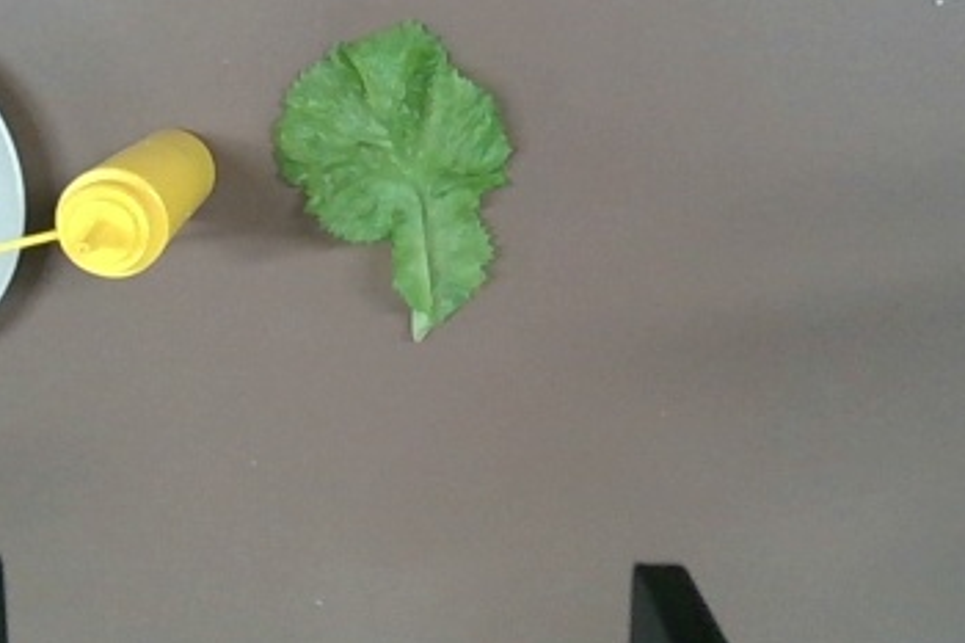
planar TCP move to the leaf: Right: 13 millimeters, then up: 41 millimeters.
end effector advance needed to reach the leaf: 411 millimeters.
